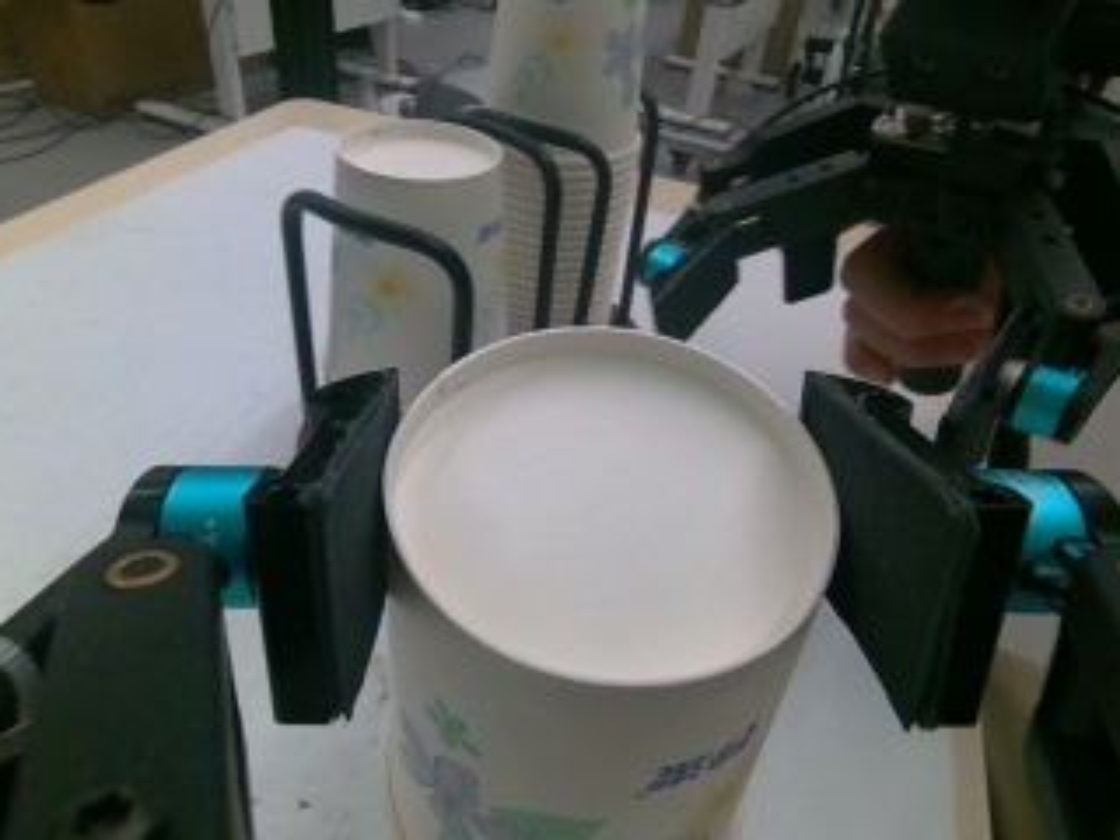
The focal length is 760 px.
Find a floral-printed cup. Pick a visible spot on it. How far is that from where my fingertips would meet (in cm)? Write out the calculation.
Where the fingertips would meet: at (597, 470), depth ~ 11.4 cm
Floral-printed cup: at (565, 43), depth ~ 28.1 cm
Ahead = object depth - fingertip depth = 28.1 - 11.4 = 16.7 cm
Right of the fingertips ~ 0.3 cm
Down from the fingertips ~ -14.7 cm
Total distance = sqrt(ahead**2 + right**2 + down**2) = sqrt(16.7**2 + 0.3**2 + (-14.7)**2) = 22.3 cm
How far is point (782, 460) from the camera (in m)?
0.090
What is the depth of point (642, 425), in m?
0.092
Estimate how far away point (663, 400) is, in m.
0.095
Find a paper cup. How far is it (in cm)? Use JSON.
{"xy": [607, 481], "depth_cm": 8.7}
